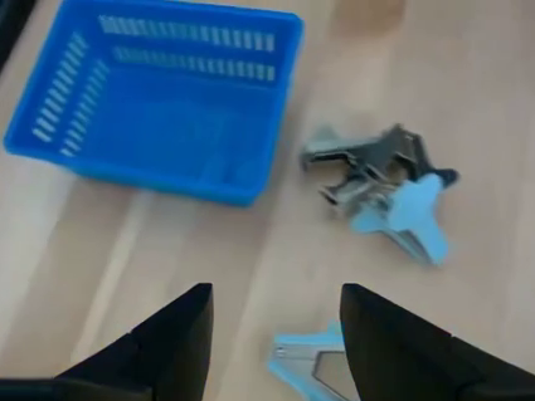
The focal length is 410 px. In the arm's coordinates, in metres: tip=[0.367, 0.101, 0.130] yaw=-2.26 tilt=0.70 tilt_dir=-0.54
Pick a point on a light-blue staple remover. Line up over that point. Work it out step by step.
Light-blue staple remover: pixel (316, 375)
Where the gripper would land: (285, 338)
Gap right in the image ≈ 0.016 m
Gap up in the image ≈ -0.019 m
Image right, in the arm's axes = (cos(yaw), sin(yaw)) = (cos(-2.26), sin(-2.26)) = (-0.636, -0.772)
Image up, in the arm's axes = (-sin(yaw), cos(yaw)) = (0.772, -0.636)
Move = gap right · image right + gap up · image up = 0.016 · (-0.636, -0.772) + (-0.019) · (0.772, -0.636) = (-0.025, 0.000) m
Goal = tip + move = (0.367, 0.101) + (-0.025, 0.000) = (0.342, 0.101) m
Length of the move = √((-0.025)² + 0.000²) = 0.025 m
Lined up already (within 0.02 m)? 0.025 ≥ 0.02, so no
